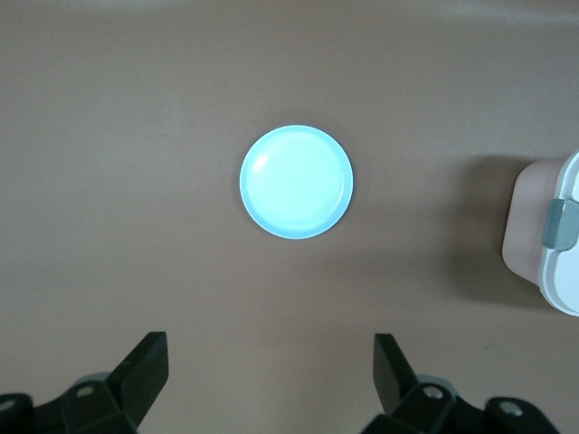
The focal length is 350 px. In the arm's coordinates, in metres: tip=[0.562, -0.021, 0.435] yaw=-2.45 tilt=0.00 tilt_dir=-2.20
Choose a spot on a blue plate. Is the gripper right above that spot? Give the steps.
Blue plate: pixel (296, 178)
Where the gripper would land: (285, 236)
Gap right in the image ≈ 0.019 m
Gap up in the image ≈ 0.096 m
Image right, in the arm's axes = (cos(yaw), sin(yaw)) = (cos(-2.45), sin(-2.45)) = (-0.770, -0.638)
Image up, in the arm's axes = (-sin(yaw), cos(yaw)) = (0.638, -0.770)
Move = gap right × image right + gap up × image up = 0.019 × (-0.770, -0.638) + 0.096 × (0.638, -0.770) = (0.047, -0.086) m
Target = tip + move = (0.562, -0.021) + (0.047, -0.086) = (0.609, -0.107) m
Length of the move = √(0.047² + (-0.086)²) = 0.098 m
Lined up (within 0.02 m)? 0.098 ≥ 0.02, so no
